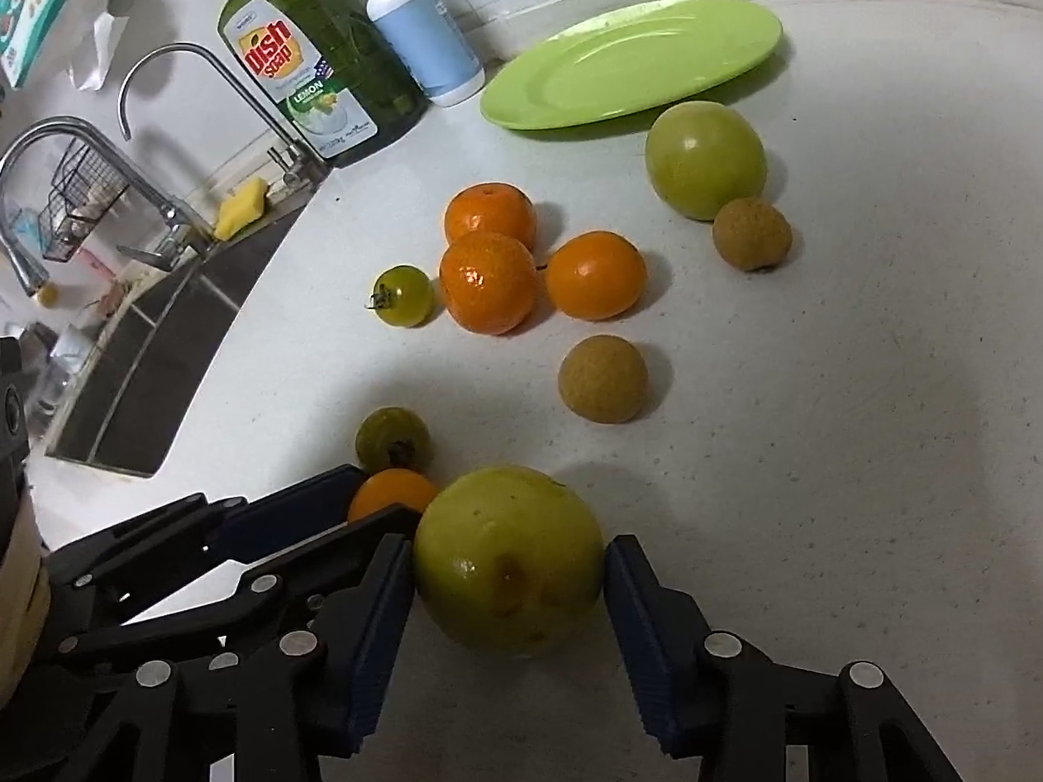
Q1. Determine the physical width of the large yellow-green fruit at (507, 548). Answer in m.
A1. 0.043 metres

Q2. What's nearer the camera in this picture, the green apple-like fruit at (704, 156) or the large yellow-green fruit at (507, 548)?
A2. the large yellow-green fruit

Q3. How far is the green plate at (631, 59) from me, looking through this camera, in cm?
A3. 29.7 centimetres

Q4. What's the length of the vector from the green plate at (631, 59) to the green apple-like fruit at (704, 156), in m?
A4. 0.210 metres

